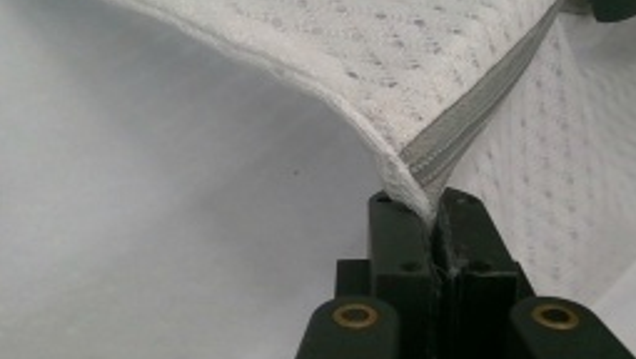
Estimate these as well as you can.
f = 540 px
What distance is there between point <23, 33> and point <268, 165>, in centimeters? Best guess: 6.7 cm.
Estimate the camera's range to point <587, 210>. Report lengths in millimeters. That's 160 mm.
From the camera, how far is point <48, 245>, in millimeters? Roughly 123 mm from the viewpoint.
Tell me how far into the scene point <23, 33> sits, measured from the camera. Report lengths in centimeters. It's 14.2 cm away.
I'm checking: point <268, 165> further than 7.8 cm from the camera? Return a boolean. True
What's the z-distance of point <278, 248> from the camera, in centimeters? Looks like 13.5 cm.
